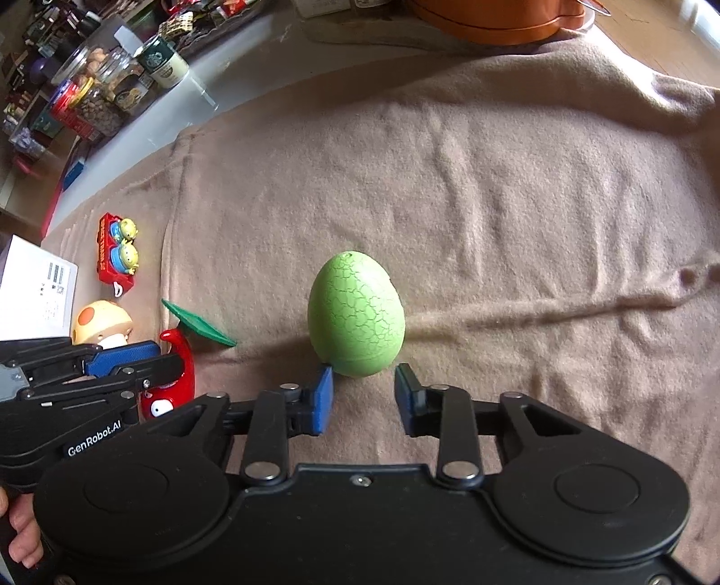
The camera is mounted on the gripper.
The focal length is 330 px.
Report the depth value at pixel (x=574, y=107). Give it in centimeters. about 19.4 cm
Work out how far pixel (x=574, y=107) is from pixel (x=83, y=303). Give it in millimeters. about 551 mm
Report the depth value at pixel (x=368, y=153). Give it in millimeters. about 238 mm
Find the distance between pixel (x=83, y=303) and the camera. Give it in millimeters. about 313 mm
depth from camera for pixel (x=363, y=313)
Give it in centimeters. about 12.7 cm
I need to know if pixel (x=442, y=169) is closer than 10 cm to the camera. no
